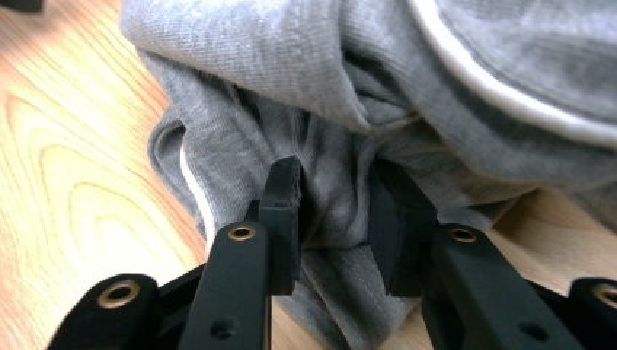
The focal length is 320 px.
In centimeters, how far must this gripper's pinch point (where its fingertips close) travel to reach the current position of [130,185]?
8.1

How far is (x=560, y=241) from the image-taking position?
0.103 meters

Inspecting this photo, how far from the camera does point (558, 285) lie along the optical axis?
9.6 centimetres

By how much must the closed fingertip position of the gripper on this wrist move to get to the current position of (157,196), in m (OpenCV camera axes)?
(-0.066, 0.002, 0.009)

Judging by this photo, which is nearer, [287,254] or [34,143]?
[287,254]

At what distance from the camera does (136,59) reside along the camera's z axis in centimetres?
16.7

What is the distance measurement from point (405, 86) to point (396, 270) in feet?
0.136

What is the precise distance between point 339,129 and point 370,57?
27mm

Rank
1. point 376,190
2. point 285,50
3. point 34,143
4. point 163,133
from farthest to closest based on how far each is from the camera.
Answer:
point 34,143
point 163,133
point 376,190
point 285,50

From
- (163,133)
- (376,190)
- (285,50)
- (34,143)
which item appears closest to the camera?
(285,50)

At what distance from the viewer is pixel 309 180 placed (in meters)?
0.094

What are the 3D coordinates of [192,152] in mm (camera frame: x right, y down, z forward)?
(-35, -7, 96)

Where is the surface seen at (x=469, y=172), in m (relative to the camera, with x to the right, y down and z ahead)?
(0.045, -0.001, 0.088)

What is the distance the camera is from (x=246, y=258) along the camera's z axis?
61 millimetres

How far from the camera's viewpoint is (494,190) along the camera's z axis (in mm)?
91

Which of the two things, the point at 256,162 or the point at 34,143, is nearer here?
the point at 256,162

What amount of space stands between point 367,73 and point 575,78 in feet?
0.117

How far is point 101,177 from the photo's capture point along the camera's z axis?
0.129 meters

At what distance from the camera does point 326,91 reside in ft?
0.216

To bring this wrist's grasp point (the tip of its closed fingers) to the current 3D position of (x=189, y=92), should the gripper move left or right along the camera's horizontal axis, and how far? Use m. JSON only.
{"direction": "left", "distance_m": 0.044}

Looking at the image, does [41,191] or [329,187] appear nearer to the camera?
[329,187]

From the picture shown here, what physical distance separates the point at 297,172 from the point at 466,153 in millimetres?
44

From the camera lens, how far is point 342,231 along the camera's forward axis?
92 mm

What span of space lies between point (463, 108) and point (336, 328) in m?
0.062

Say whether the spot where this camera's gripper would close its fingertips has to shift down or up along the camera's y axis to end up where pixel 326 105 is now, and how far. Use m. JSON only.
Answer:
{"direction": "up", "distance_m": 0.022}

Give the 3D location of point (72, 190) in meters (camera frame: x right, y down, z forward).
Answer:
(-0.095, 0.006, 0.127)

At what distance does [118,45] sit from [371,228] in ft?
0.563
